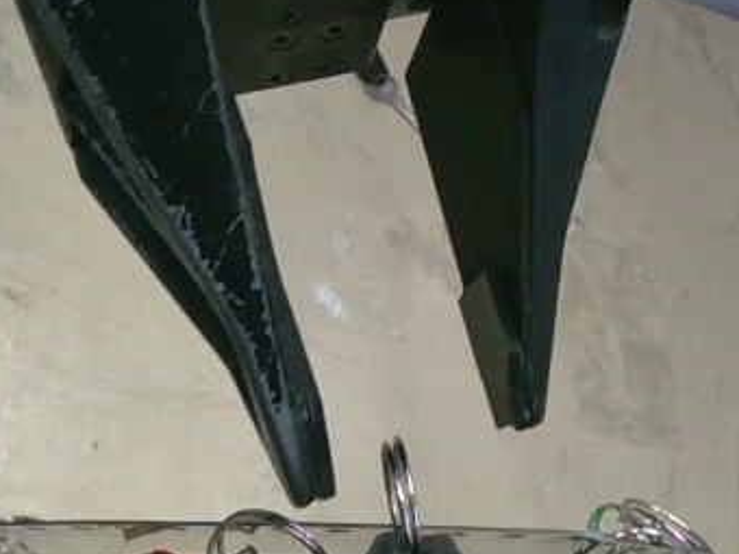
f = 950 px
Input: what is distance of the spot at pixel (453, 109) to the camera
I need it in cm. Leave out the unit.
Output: 17.0
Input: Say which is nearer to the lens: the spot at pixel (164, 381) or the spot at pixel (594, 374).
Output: spot at pixel (164, 381)
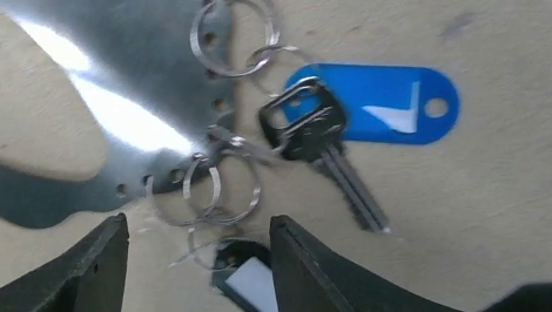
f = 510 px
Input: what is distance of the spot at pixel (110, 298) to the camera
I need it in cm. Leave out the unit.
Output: 11.6
